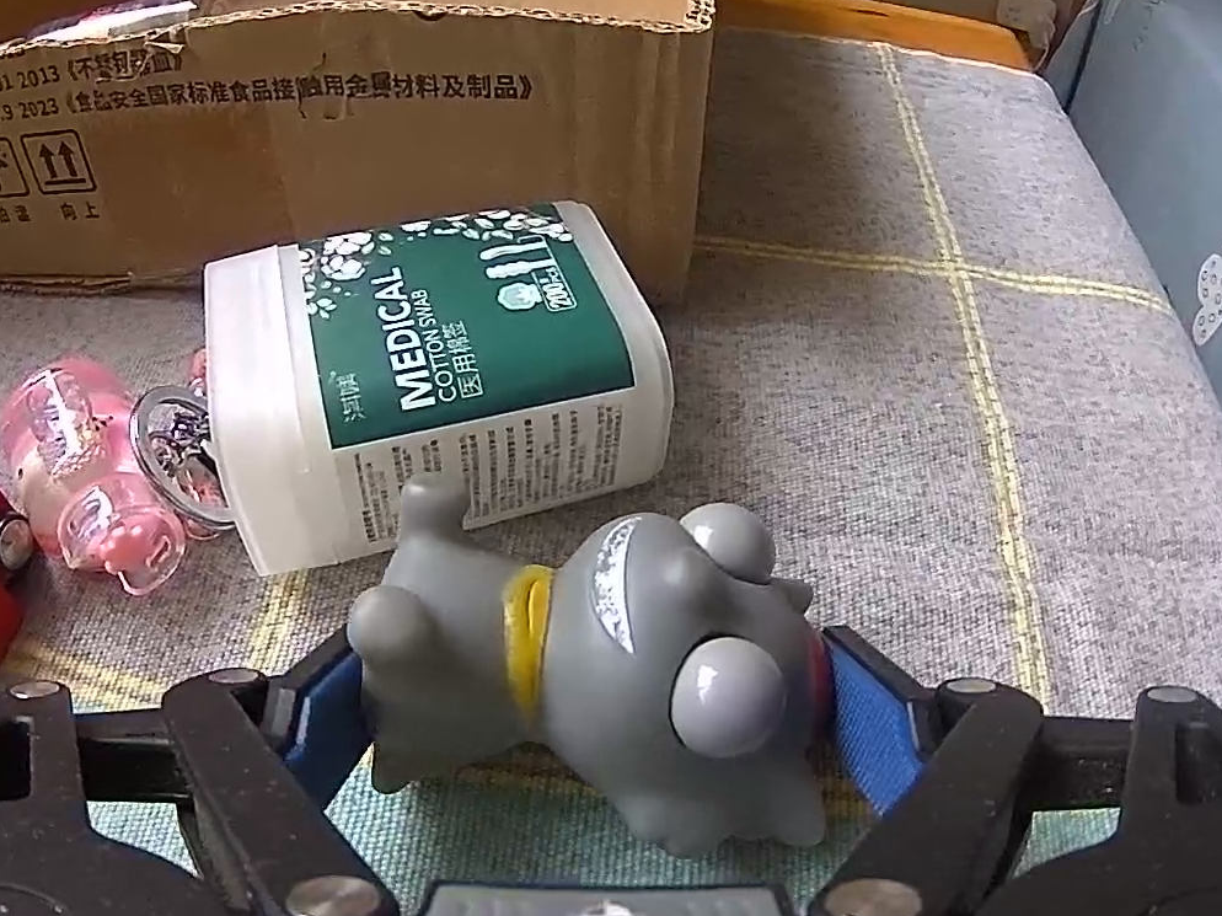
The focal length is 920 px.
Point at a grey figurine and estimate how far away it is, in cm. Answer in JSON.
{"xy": [668, 665], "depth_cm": 10.8}
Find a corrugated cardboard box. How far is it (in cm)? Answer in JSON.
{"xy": [524, 38], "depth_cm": 17.3}
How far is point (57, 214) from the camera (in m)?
0.21
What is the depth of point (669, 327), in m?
0.23
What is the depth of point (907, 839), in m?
0.06
